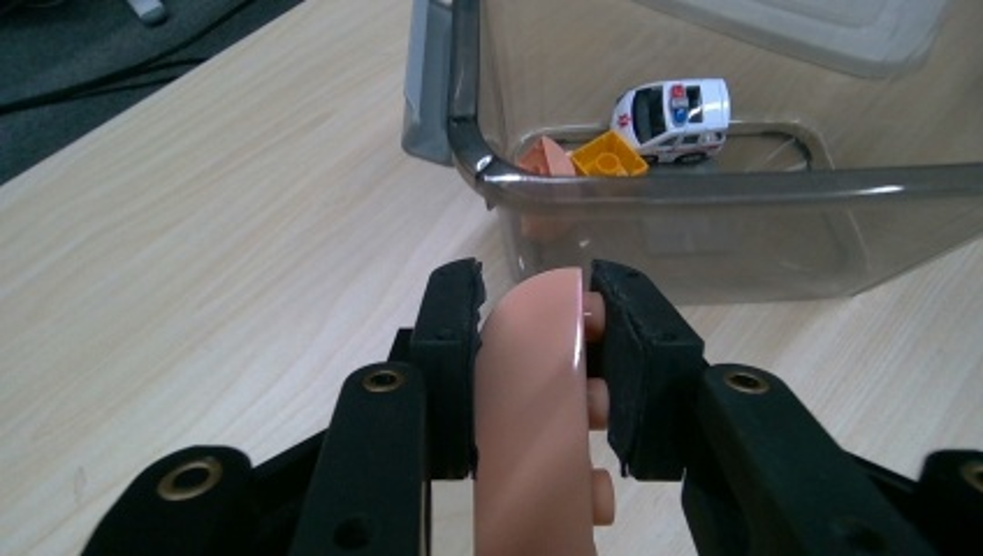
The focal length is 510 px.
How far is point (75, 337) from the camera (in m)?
0.28
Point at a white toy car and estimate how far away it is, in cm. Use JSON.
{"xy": [671, 119], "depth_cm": 27.4}
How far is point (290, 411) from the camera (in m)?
0.26
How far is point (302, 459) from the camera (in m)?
0.07
